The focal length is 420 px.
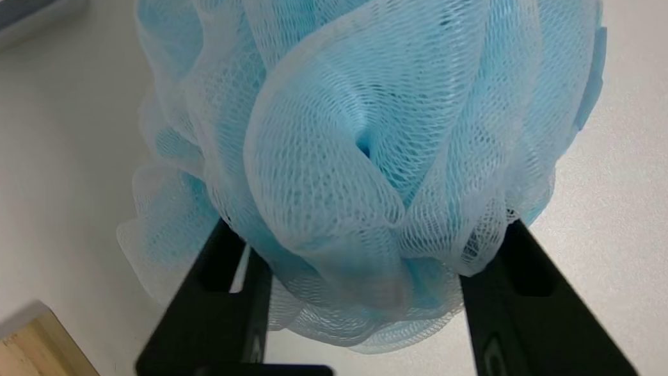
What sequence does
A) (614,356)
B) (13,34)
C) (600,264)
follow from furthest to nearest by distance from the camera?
(600,264)
(13,34)
(614,356)

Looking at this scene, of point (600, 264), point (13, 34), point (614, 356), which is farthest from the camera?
point (600, 264)

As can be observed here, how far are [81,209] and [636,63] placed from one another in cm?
25.5

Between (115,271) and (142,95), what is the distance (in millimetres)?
83

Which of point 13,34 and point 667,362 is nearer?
point 13,34

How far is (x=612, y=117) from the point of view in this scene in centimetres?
18.2

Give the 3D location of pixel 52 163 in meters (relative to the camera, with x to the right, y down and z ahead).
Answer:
(-0.129, -0.011, 0.186)

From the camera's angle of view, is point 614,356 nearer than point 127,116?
Yes

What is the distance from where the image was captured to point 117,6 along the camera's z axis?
176mm

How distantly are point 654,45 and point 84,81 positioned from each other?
0.248 meters

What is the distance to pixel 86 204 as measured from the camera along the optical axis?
0.188 meters

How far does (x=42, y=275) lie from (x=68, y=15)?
120mm

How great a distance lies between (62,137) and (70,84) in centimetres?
2.4

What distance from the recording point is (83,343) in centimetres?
19.7

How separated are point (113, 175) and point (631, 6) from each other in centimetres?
23.7

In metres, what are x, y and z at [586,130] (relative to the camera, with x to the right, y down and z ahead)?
(0.110, -0.025, 0.183)

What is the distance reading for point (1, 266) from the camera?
0.192 metres

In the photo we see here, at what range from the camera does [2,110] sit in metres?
0.182

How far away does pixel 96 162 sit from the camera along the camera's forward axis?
0.608 ft

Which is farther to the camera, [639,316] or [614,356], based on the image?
[639,316]

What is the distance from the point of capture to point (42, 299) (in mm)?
195

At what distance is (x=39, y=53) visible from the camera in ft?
0.587

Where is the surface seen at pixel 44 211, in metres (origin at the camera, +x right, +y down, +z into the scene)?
(-0.135, 0.011, 0.189)
